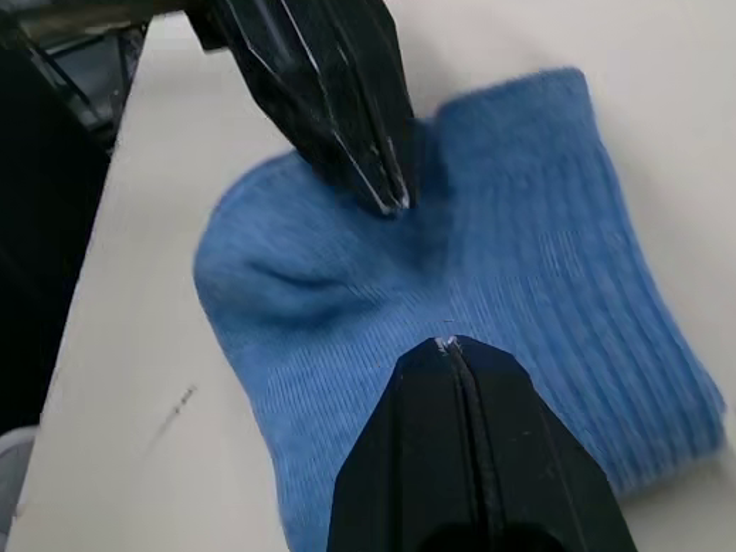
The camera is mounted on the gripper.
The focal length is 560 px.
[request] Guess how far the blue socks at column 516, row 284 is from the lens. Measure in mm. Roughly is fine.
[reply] About 119 millimeters from the camera.
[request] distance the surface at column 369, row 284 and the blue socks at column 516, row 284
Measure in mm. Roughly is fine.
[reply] About 33 millimeters, straight-line.
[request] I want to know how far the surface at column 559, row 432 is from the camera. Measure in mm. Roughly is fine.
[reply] 68 millimeters, roughly.
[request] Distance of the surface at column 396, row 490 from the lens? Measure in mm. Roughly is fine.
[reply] The camera is 61 millimeters from the surface at column 396, row 490.
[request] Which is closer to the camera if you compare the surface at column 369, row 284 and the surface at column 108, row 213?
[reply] The surface at column 369, row 284, I think.
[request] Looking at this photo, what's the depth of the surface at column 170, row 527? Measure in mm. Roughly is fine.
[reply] It's 129 millimeters away.
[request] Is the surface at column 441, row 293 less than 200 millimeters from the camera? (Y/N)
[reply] Y
